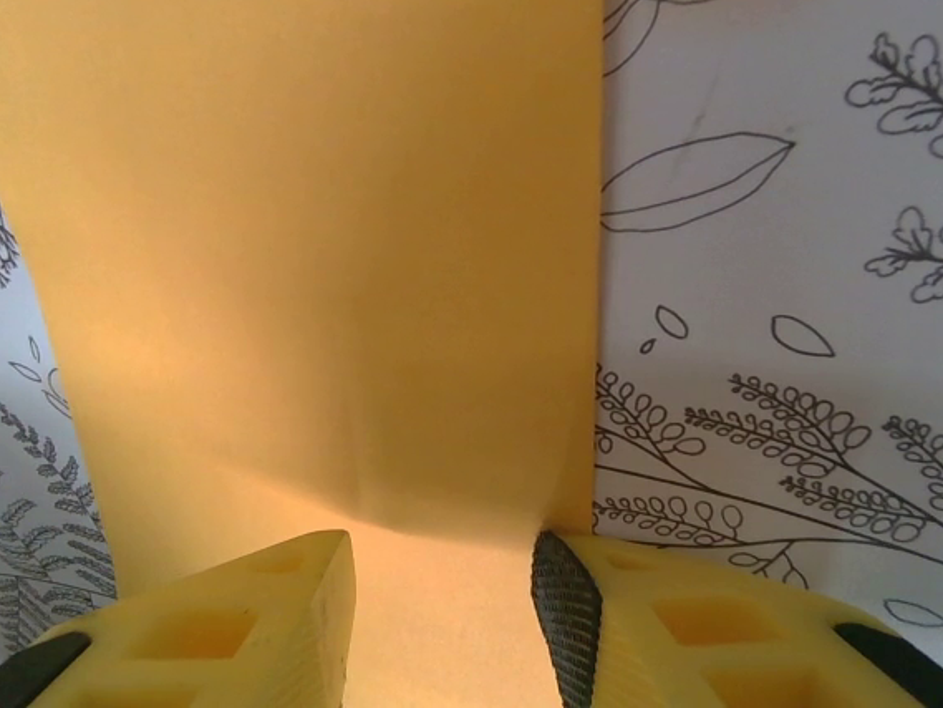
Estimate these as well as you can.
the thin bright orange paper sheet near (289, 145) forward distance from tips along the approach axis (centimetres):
1.4
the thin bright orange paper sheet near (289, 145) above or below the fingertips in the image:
above
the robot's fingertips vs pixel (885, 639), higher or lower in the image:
higher
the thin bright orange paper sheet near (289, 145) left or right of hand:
left
